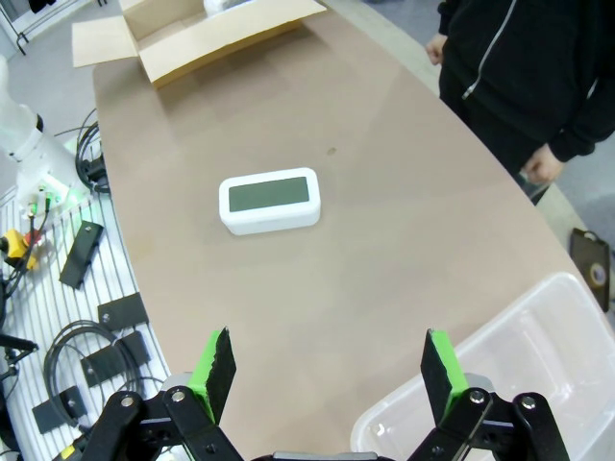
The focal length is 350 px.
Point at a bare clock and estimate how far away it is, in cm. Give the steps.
Location: (269, 200)
Opposite edges: (219, 208), (319, 195)
Span in the image = sqrt((319 - 219)^2 + (208 - 195)^2) = 101 px
Real span: about 12.4 cm
Distance = focal length * real span / span in the image = 350 * 12.4 / 101 = 43.0 cm
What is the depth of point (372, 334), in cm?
37.7
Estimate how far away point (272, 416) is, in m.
0.355
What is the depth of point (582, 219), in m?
1.137
